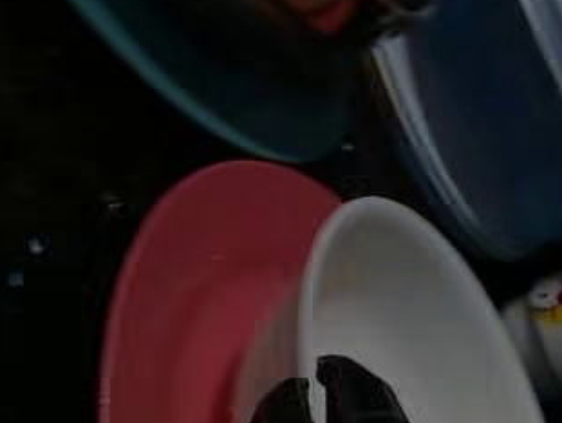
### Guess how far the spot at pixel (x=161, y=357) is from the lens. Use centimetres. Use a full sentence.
From the look of it, the spot at pixel (x=161, y=357) is 18.7 centimeters from the camera.

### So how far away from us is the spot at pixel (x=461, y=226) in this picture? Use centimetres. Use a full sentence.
In this image, the depth of the spot at pixel (x=461, y=226) is roughly 46.6 centimeters.

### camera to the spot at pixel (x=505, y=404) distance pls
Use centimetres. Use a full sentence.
Measured from the camera, the spot at pixel (x=505, y=404) is 22.5 centimeters away.

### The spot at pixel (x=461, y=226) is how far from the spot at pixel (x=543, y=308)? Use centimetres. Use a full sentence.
The distance of the spot at pixel (x=543, y=308) from the spot at pixel (x=461, y=226) is about 7.0 centimeters.

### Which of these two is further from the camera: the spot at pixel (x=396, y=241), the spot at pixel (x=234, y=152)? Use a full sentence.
Of the spot at pixel (x=396, y=241) and the spot at pixel (x=234, y=152), the more remote from the camera is the spot at pixel (x=234, y=152).

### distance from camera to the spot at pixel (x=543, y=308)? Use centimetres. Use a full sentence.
Relative to the camera, the spot at pixel (x=543, y=308) sits at a depth of 44.4 centimeters.

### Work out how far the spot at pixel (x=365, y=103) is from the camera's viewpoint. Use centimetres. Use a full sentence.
Relative to the camera, the spot at pixel (x=365, y=103) sits at a depth of 44.8 centimeters.

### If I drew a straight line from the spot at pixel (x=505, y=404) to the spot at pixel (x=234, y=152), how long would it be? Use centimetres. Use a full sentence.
The Euclidean distance from the spot at pixel (x=505, y=404) to the spot at pixel (x=234, y=152) measures 13.8 centimeters.

